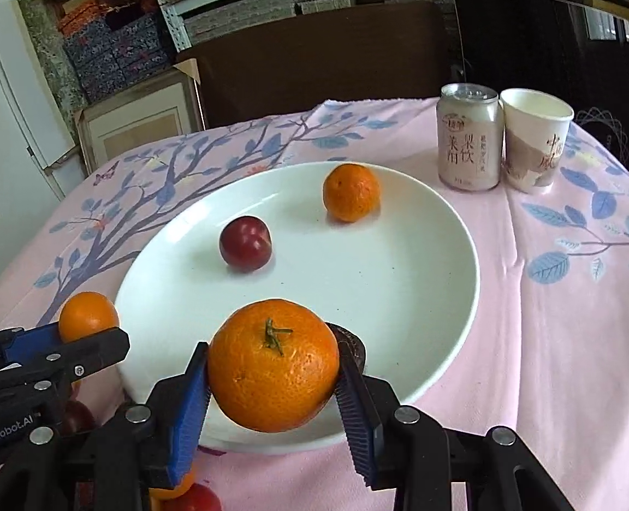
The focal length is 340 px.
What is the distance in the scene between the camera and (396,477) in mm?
63

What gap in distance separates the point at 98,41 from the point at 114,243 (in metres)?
1.285

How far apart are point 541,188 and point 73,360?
0.367 meters

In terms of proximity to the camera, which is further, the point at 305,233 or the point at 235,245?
the point at 305,233

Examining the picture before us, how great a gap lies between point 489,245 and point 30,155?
152.7cm

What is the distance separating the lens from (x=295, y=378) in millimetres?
92

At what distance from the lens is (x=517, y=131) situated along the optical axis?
9.41 inches

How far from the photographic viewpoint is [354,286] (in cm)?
23.0

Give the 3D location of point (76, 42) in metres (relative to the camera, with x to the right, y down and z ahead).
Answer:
(-1.000, -0.962, 0.977)

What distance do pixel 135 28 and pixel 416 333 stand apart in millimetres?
1418

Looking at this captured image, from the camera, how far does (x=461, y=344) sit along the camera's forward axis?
150mm

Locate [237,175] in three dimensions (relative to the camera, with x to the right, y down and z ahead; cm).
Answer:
(-9.2, -9.9, 39.7)

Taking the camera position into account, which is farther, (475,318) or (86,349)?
(475,318)

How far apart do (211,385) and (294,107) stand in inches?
42.24

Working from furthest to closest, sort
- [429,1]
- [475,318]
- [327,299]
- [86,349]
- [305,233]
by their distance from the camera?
1. [429,1]
2. [305,233]
3. [327,299]
4. [475,318]
5. [86,349]

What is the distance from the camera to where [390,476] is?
0.206 feet

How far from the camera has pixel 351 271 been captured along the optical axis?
241 mm

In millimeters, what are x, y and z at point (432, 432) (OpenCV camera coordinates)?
(29, 41, 68)

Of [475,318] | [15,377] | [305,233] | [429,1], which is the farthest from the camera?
[429,1]

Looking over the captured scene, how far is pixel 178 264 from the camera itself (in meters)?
0.273

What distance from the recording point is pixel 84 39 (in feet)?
3.189

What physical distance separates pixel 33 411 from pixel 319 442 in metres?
0.111

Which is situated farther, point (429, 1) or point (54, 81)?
point (54, 81)
